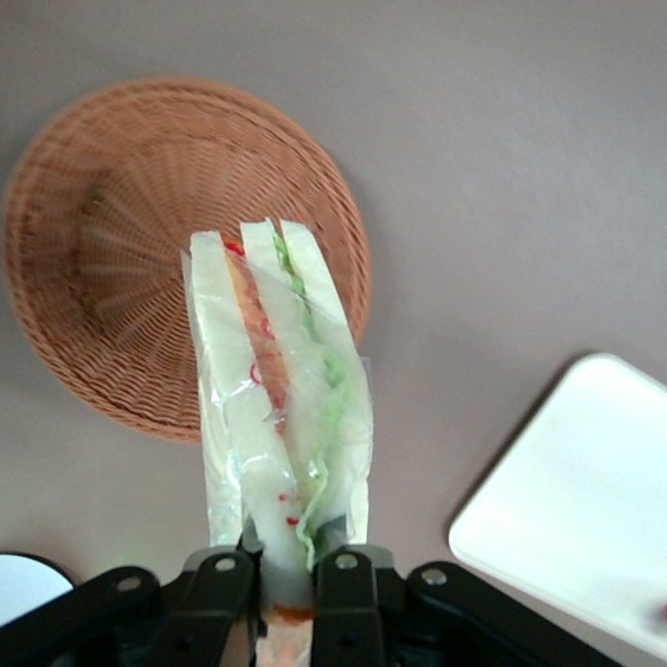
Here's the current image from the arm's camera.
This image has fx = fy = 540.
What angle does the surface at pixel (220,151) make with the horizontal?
4°
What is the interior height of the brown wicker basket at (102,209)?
4.4 cm
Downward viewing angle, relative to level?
72°
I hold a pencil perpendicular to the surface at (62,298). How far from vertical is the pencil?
60°
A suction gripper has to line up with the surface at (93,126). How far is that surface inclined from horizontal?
57°
